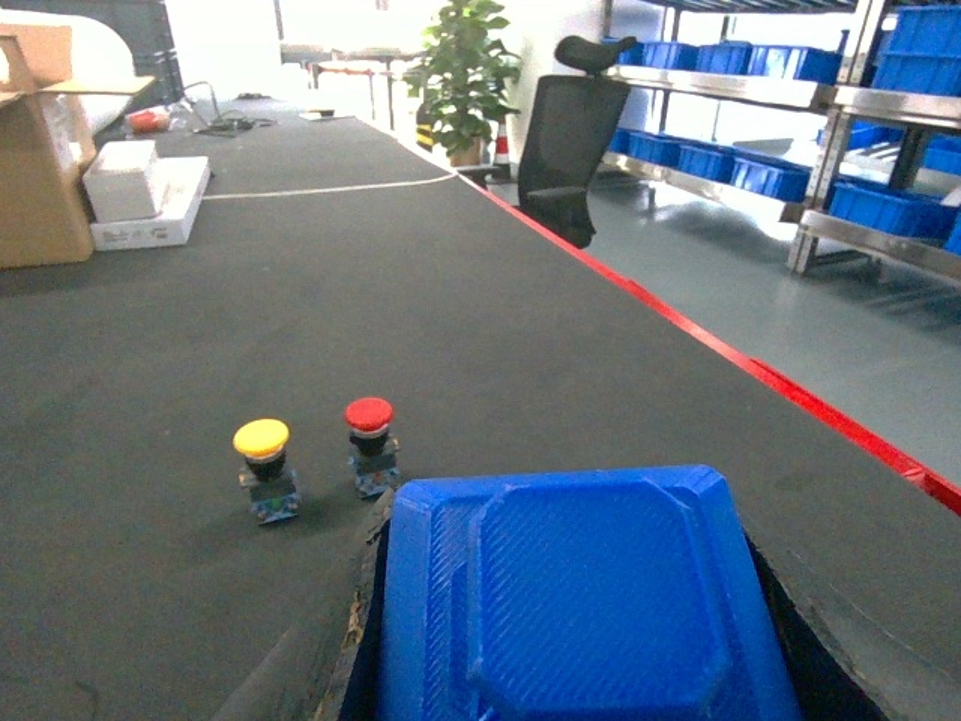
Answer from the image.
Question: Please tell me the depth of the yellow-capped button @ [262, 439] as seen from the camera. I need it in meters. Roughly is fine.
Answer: 0.44

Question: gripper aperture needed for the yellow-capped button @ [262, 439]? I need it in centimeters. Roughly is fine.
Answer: 4

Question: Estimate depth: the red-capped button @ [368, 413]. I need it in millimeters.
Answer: 473

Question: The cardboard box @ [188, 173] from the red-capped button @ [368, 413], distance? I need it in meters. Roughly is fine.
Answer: 1.12

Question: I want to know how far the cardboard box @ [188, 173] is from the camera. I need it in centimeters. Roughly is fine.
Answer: 132

